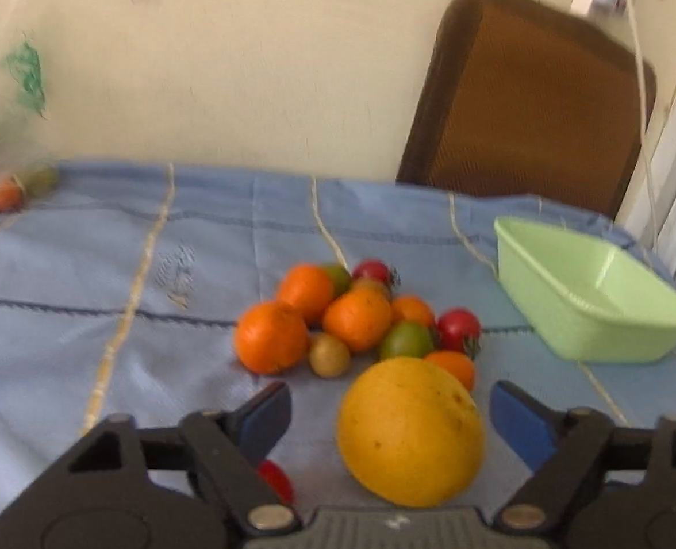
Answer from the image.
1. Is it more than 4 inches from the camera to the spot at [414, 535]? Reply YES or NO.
NO.
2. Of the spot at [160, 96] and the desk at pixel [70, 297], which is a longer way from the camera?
The spot at [160, 96].
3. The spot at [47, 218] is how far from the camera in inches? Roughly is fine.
13 inches.
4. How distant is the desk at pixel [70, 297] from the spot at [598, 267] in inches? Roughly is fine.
19 inches.
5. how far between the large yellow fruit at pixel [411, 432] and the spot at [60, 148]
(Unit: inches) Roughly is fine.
19 inches.
